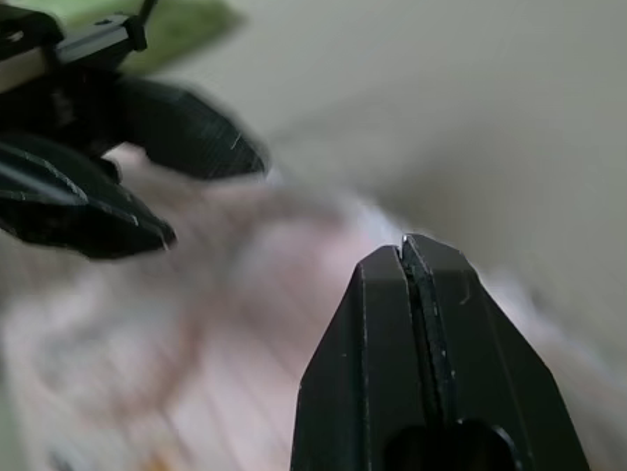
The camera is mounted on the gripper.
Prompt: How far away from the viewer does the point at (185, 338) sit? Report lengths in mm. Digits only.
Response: 177

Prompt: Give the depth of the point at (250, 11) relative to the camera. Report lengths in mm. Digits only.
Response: 448

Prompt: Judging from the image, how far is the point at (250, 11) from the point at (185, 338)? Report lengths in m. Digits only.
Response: 0.346

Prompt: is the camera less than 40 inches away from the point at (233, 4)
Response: yes

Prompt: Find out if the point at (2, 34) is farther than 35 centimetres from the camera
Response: no

